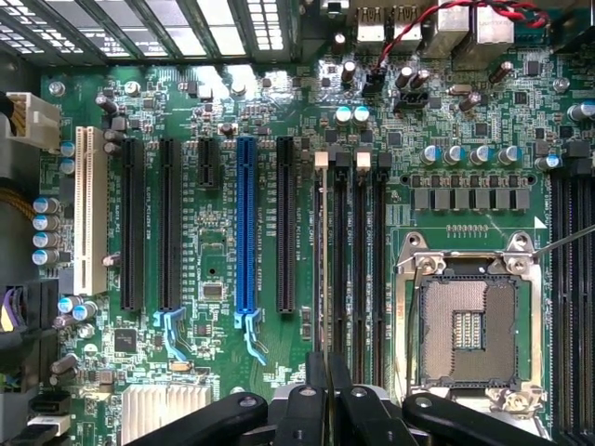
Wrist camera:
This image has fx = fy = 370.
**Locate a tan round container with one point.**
I can't find the tan round container in this picture.

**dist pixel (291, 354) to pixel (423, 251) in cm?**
roughly 8.9 cm

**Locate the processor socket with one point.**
(467, 325)

